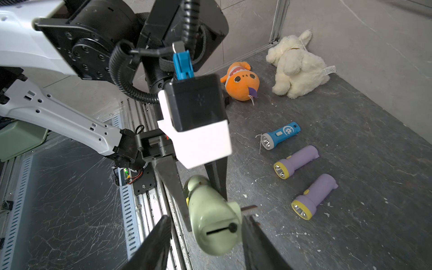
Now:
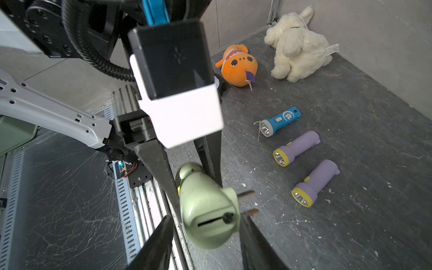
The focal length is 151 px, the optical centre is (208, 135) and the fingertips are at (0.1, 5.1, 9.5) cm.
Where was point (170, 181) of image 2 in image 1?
[181, 193]
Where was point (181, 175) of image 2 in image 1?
[189, 187]
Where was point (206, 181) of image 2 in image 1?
[213, 194]
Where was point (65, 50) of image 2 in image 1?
[98, 75]
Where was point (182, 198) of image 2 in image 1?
[191, 209]
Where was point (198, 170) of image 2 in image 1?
[205, 183]
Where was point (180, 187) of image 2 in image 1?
[189, 198]
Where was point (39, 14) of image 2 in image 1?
[83, 49]
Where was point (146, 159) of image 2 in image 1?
[161, 173]
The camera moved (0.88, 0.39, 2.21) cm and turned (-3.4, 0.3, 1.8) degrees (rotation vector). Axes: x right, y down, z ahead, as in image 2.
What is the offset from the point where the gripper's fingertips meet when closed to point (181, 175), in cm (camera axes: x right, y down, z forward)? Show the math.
Same point in image 1: (189, 187)
Lens distortion: small, but non-square pixels can throw off triangulation
Depth by eye ~ 16.9 cm
Right of the camera ~ -3.0 cm
Down from the camera ~ 4.2 cm
Offset = (right, down, depth) - fingertips = (-3.0, 4.2, 16.9) - (0.1, 5.1, 9.5) = (-3.1, -0.9, 7.4) cm
Between the fingers? no
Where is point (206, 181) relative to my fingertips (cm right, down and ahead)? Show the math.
Same point in image 1: (213, 194)
Lens distortion: small
Without the rotation = (213, 194) rotated by (3.4, -0.3, -1.8) degrees = (214, 184)
Parallax in x = 214 - 206 = 8 px, too small to triangulate
Depth by eye ~ 12.3 cm
Right of the camera ~ -0.2 cm
Down from the camera ~ 3.5 cm
Offset = (right, down, depth) - fingertips = (-0.2, 3.5, 12.3) - (0.1, 5.1, 9.5) = (-0.3, -1.6, 2.8) cm
Between the fingers? no
